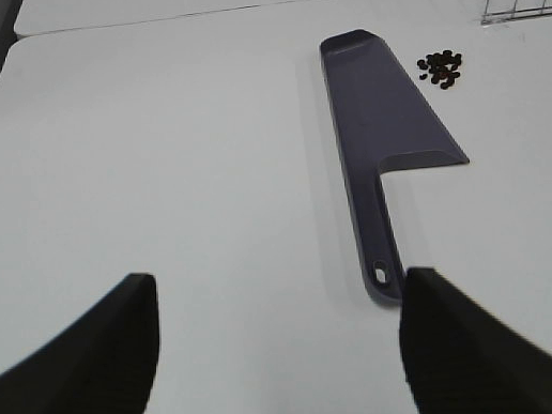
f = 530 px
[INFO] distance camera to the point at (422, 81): 552 mm.
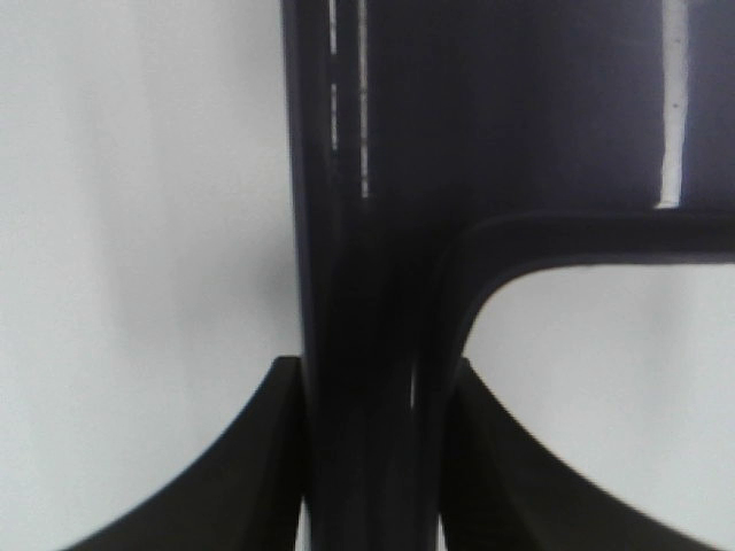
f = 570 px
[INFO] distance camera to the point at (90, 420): 181 mm.
